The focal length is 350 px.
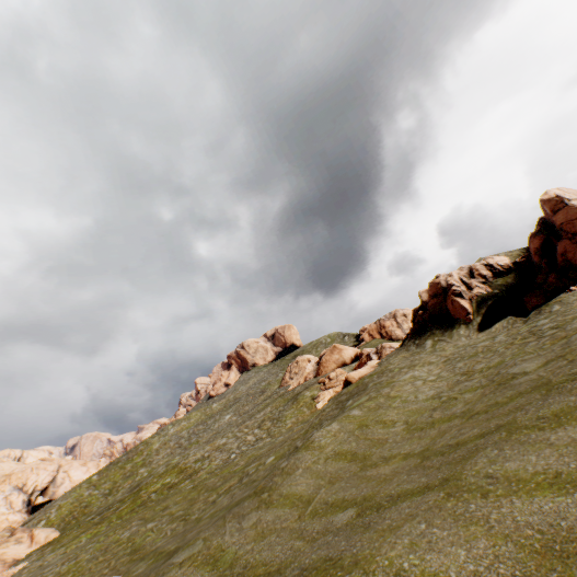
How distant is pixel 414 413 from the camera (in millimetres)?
17076

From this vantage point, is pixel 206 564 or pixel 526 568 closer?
pixel 526 568

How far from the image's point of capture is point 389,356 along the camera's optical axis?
116 ft

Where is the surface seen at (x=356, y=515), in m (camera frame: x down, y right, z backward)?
(5.96, 1.77, -9.04)

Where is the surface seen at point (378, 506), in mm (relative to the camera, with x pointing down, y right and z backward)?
(5569, 2275, -8790)

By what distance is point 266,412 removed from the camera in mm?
58989

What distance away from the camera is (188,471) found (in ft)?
148

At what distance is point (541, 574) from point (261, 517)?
10079mm

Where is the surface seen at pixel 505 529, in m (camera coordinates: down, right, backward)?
(3.78, 3.38, -5.42)

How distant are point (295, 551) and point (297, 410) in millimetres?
43571

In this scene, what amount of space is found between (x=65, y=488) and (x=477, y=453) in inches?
3627

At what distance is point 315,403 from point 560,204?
37.6 metres

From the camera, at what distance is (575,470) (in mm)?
6191

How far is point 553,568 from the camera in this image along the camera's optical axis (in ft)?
14.4

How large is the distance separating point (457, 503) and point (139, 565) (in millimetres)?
17096

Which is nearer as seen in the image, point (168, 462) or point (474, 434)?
point (474, 434)

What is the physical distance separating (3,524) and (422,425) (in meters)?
82.5

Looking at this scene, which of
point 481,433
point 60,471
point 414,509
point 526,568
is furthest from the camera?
point 60,471

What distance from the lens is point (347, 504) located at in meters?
10.4

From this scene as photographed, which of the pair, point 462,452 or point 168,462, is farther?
point 168,462

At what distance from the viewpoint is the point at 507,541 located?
5153 millimetres

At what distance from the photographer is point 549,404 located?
31.3 feet

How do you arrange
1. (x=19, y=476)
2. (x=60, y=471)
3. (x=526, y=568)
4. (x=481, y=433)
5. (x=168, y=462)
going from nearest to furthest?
(x=526, y=568) < (x=481, y=433) < (x=168, y=462) < (x=19, y=476) < (x=60, y=471)
